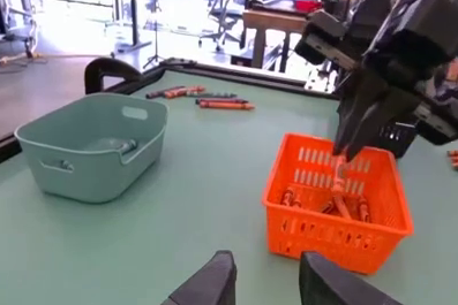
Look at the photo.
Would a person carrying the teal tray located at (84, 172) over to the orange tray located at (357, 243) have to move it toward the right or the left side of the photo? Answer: right
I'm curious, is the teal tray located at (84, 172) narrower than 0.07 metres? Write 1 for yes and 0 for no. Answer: 0
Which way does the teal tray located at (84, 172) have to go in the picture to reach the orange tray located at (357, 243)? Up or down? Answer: down
